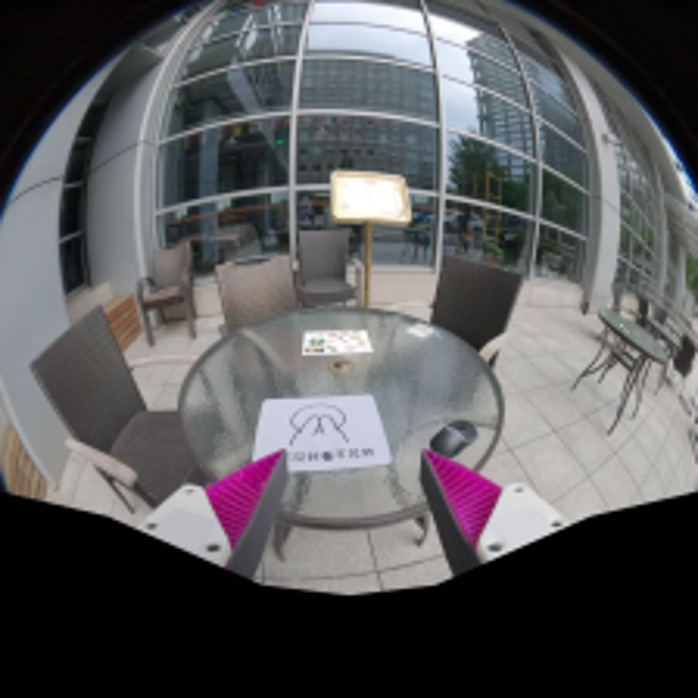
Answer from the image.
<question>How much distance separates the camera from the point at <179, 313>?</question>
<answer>approximately 9.8 feet</answer>
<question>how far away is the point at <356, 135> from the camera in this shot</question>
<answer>approximately 8.0 feet</answer>
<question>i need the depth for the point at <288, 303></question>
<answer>approximately 5.7 feet</answer>
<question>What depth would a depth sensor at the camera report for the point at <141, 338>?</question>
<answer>approximately 8.5 feet</answer>
